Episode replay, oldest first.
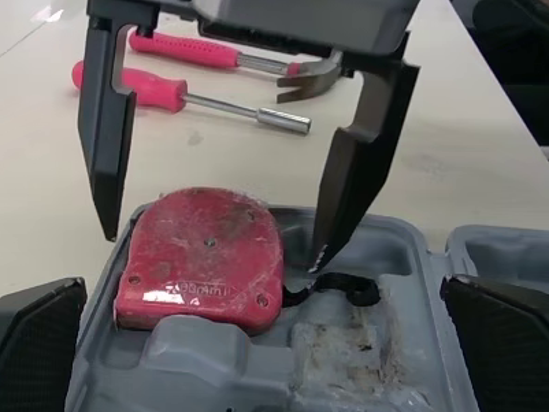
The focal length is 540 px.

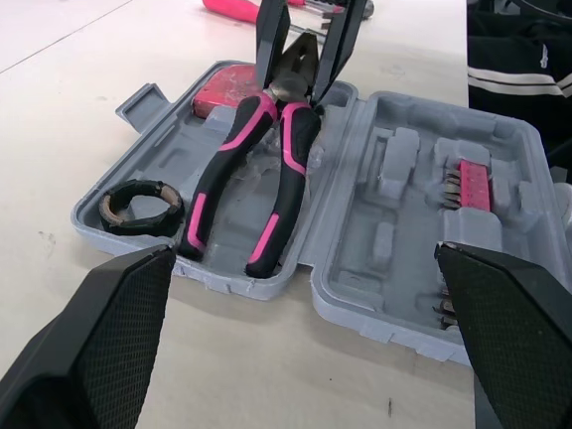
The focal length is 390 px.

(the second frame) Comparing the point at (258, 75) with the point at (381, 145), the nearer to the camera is the point at (258, 75).
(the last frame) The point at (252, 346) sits 17.3 centimeters from the camera.
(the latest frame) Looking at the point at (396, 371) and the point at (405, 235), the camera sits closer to the point at (396, 371).
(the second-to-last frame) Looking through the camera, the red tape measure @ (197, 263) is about 19.4 centimeters away.
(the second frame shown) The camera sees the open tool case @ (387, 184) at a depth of 23.4 centimeters.
